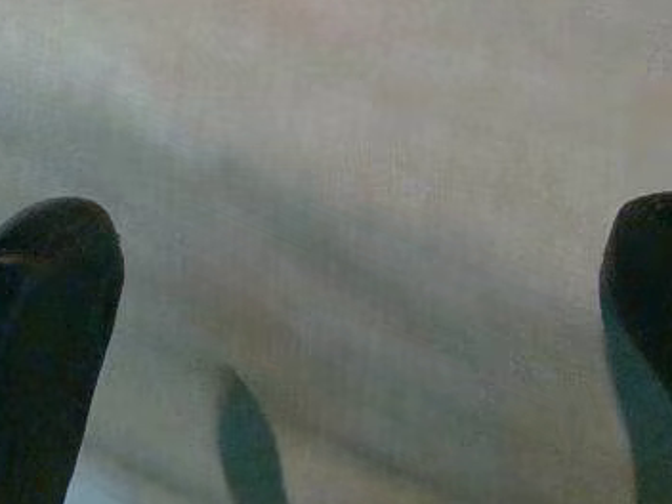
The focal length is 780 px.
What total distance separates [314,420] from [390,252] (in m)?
0.04

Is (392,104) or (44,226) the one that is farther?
(392,104)

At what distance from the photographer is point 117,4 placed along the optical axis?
0.15 metres

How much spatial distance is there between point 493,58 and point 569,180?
0.04 metres

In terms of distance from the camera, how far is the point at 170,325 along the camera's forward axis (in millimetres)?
147

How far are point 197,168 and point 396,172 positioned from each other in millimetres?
33

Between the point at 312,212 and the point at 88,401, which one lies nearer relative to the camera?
the point at 88,401

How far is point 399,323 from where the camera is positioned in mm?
121

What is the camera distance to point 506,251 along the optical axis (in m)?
0.11

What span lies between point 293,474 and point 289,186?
6.3cm

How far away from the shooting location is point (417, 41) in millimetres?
156

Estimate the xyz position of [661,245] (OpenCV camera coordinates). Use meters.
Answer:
(0.038, -0.001, 0.092)

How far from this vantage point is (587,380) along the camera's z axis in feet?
0.36

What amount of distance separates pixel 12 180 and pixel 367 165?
71mm

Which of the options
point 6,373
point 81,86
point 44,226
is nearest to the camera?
point 6,373

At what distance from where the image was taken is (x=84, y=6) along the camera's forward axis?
153 mm

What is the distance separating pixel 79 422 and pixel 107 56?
0.08m

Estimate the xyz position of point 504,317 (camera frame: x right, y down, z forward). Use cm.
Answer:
(2.4, 0.9, 11.2)

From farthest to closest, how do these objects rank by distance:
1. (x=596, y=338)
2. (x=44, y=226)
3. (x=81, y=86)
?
(x=81, y=86) → (x=596, y=338) → (x=44, y=226)

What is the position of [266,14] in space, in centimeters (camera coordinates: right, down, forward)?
(-1.5, -5.0, 15.8)

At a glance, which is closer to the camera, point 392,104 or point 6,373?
point 6,373

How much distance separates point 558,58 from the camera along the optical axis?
0.520 ft

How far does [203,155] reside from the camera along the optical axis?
0.12 metres
